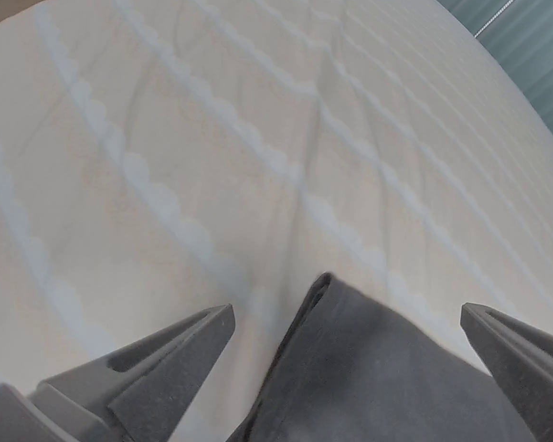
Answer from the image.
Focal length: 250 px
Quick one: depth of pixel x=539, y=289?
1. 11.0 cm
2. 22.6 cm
2.
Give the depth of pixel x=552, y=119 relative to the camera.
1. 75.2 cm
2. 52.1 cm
1.
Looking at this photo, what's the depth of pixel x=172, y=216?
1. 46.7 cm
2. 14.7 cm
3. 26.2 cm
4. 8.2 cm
2.
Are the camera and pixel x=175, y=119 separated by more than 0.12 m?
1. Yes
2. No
1.
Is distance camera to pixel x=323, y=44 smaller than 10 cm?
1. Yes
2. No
2.
